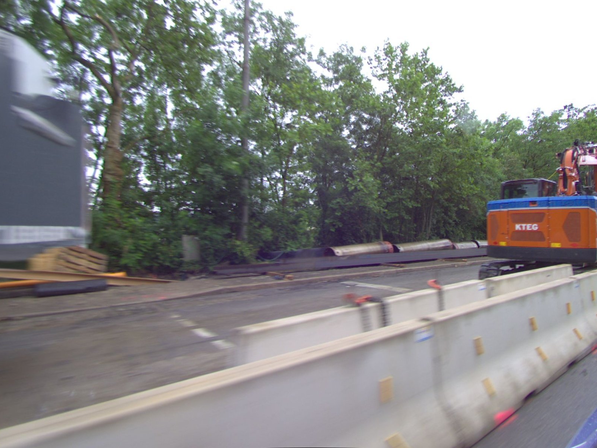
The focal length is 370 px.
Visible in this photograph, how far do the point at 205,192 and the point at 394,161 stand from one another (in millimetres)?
10290

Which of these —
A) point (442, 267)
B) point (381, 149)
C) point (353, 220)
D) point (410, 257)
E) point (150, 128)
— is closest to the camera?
point (150, 128)

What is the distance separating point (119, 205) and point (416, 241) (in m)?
14.1

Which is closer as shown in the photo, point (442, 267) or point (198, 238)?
point (198, 238)

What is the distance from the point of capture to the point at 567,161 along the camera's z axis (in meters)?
9.01

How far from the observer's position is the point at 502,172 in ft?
82.6

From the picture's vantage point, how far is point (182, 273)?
11674 millimetres

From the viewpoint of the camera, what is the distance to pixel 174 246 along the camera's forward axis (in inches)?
458

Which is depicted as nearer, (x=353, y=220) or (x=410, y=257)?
(x=410, y=257)

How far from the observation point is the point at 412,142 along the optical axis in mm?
17287

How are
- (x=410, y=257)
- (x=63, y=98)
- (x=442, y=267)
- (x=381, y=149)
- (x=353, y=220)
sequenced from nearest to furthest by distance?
(x=63, y=98) → (x=442, y=267) → (x=410, y=257) → (x=353, y=220) → (x=381, y=149)

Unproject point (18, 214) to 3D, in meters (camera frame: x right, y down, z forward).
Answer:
(-2.10, -0.07, 2.87)

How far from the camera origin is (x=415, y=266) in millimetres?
13027

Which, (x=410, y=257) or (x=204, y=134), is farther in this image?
(x=410, y=257)

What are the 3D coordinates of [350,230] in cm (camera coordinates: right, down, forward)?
(280, 32, 1971)

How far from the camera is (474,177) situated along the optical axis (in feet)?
69.9

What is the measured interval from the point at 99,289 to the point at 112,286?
1.40 ft

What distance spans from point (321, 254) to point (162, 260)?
240 inches

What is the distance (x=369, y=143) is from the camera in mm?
19690

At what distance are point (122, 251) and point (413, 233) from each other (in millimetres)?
14396

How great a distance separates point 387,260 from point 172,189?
8212 millimetres

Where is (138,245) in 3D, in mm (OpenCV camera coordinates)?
(-4640, 586, 11007)

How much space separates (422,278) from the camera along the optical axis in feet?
34.8
